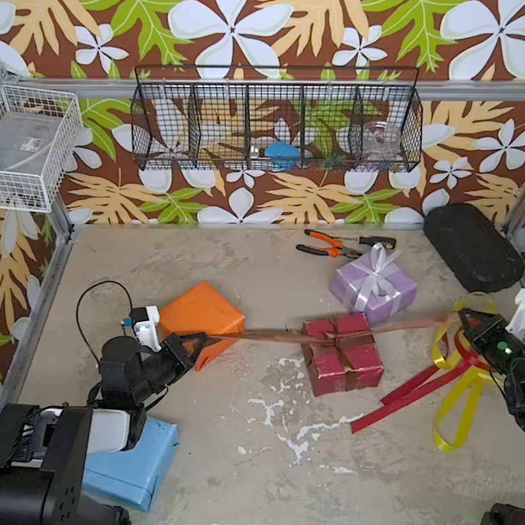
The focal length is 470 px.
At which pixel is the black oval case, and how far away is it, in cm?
(485, 259), 108.9 cm
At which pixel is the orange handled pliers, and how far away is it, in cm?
(338, 250), 116.0 cm
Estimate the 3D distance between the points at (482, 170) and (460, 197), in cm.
8.9
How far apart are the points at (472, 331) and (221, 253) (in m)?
0.621
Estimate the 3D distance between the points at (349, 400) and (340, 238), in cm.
43.4
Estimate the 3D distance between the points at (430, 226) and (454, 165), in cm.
15.7
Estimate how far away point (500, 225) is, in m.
1.266
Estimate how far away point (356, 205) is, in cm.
123.0
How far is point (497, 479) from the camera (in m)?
0.841
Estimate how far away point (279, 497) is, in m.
0.821
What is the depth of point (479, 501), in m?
0.821
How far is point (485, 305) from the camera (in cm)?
107.7
